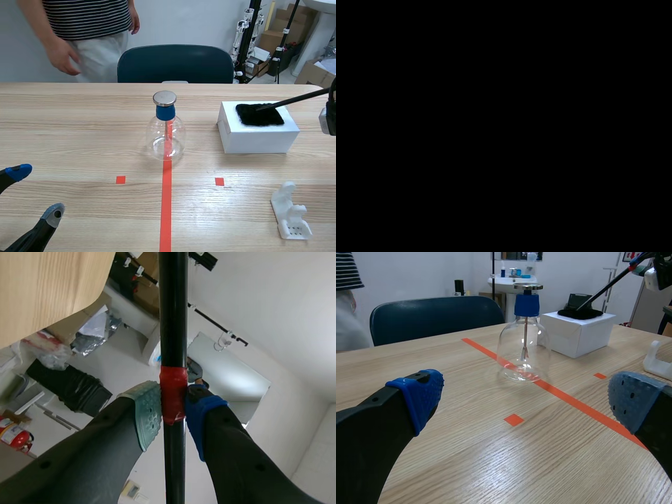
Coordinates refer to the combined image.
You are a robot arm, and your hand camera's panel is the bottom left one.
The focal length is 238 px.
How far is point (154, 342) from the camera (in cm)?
193.5
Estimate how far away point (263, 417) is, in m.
2.394
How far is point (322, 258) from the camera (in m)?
1.220
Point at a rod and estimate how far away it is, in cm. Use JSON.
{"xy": [172, 318], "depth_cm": 10.5}
